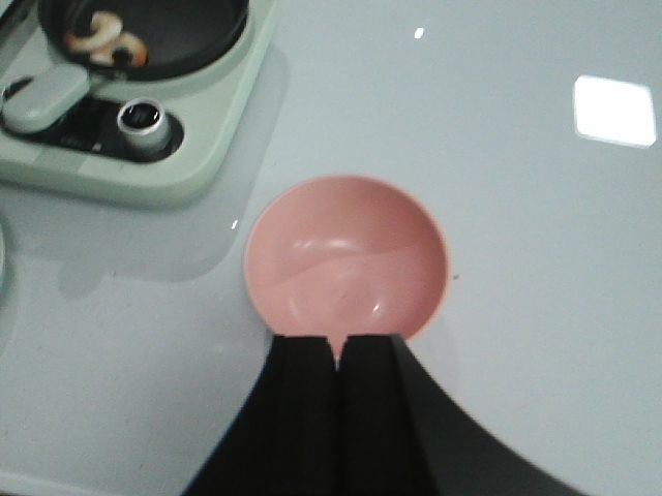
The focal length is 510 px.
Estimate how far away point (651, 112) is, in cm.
50.1
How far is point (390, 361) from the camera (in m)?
0.10
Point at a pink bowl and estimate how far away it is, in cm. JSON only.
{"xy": [345, 257], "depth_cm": 38.4}
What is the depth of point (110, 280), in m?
0.38
